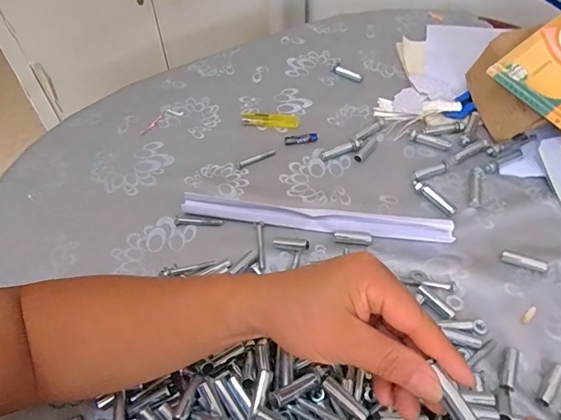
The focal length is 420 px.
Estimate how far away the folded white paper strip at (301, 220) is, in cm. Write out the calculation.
Endpoints: (181, 205), (453, 232)
Actual span ≈ 30.4 cm
Apparent span = √((453 - 181)² + (232 - 205)²) = 273 px
Distance = focal length · actual span / apparent span = 420 · 30.4 / 273 = 46.8 cm
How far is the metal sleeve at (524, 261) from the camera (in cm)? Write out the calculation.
Endpoints: (499, 255), (549, 269)
Actual span ≈ 5.1 cm
Apparent span = √((549 - 499)² + (269 - 255)²) = 52 px
Distance = focal length · actual span / apparent span = 420 · 5.1 / 52 = 41.2 cm
